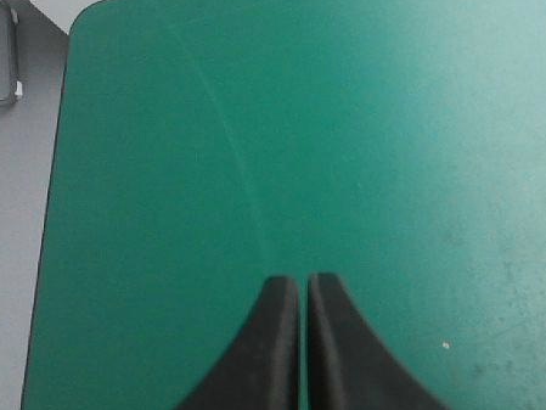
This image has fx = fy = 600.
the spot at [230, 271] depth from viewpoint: 43 cm
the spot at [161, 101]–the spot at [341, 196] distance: 18 cm
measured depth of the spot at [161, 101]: 50 cm
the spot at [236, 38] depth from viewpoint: 50 cm
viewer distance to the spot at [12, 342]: 153 cm
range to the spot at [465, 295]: 37 cm
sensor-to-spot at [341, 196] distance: 42 cm
